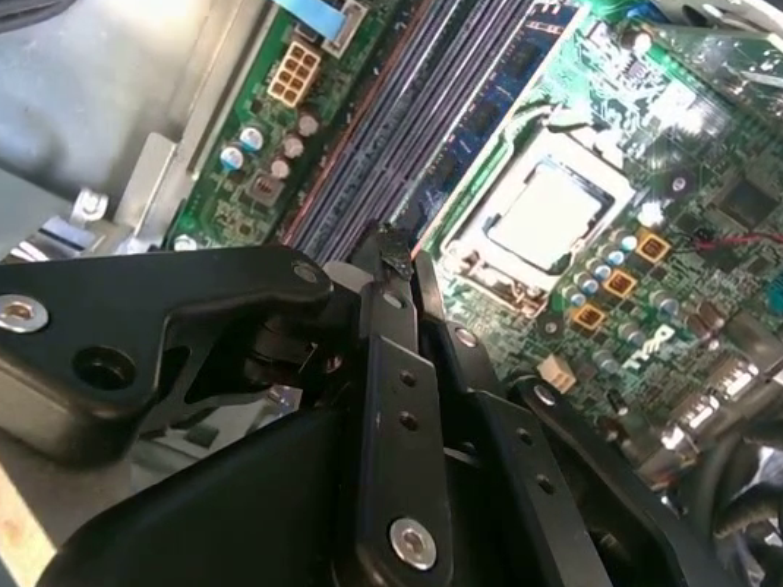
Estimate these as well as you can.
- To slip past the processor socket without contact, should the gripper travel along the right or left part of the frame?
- left
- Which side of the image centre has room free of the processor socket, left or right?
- left
